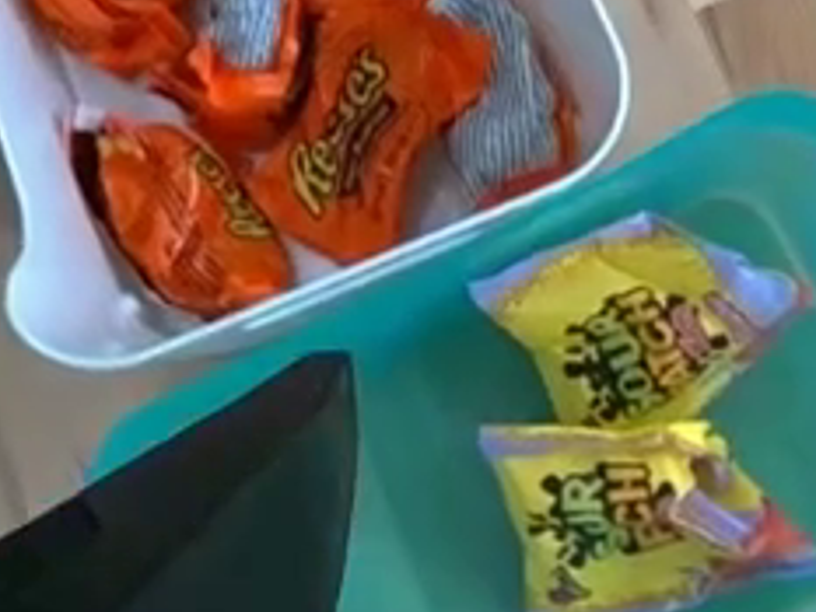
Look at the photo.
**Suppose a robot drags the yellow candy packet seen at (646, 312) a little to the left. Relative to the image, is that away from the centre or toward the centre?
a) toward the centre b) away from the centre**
a)

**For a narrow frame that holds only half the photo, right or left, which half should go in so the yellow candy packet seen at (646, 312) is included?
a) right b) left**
a)

